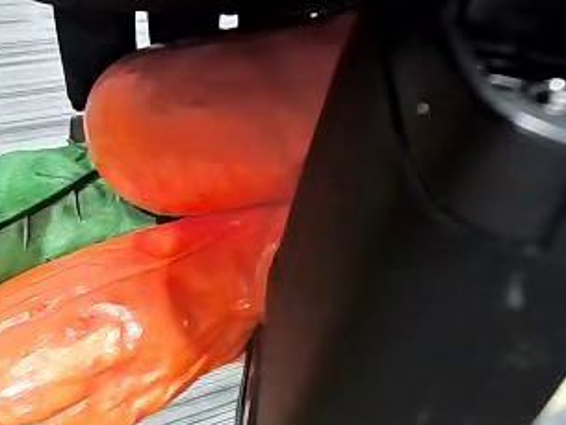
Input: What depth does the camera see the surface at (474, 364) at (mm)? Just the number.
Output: 69
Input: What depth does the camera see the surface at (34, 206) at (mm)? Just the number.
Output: 116
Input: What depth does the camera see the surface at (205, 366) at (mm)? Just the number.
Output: 93
